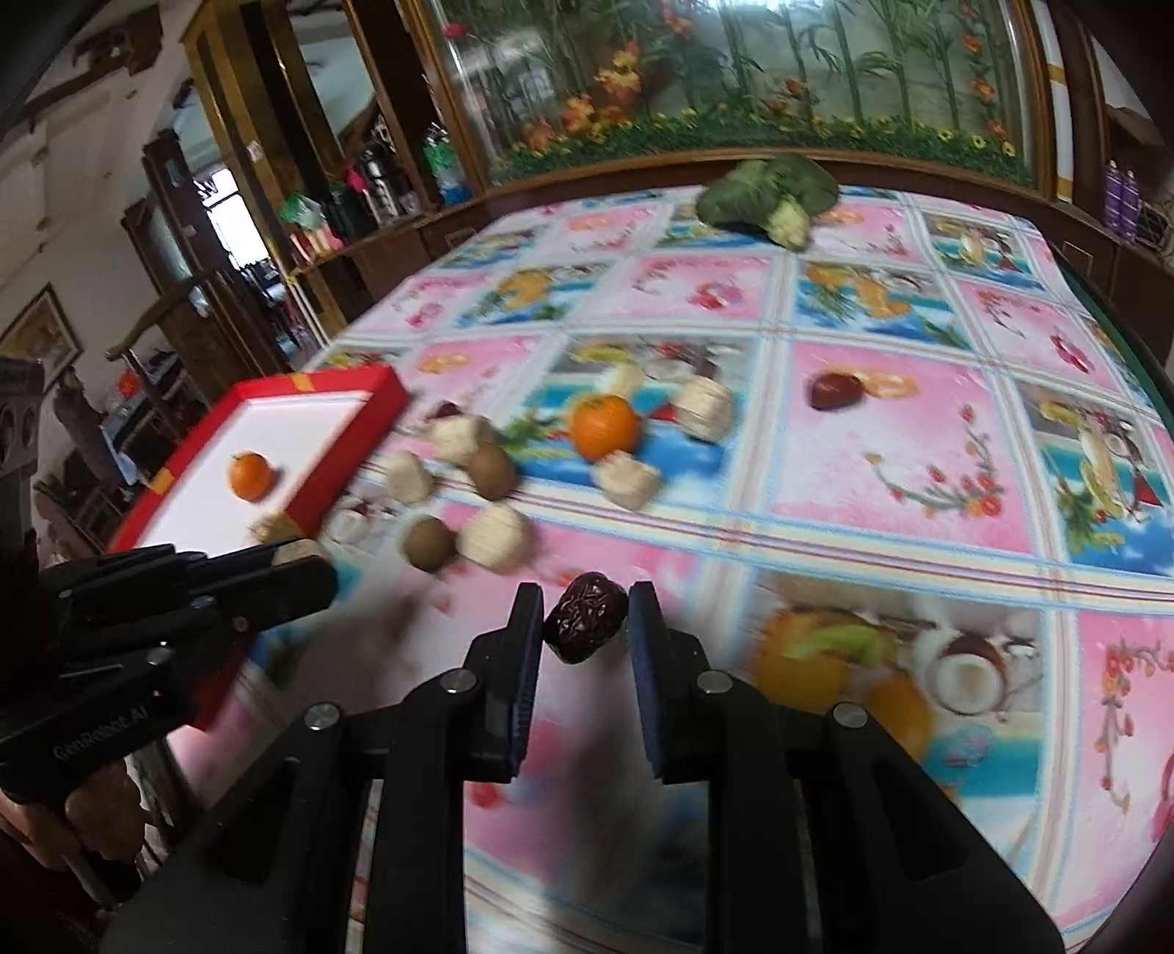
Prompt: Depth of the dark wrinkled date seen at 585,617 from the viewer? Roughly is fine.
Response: 116 millimeters

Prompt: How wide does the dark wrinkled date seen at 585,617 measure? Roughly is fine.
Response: 18 millimeters

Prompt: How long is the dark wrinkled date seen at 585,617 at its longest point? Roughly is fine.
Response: 26 millimeters

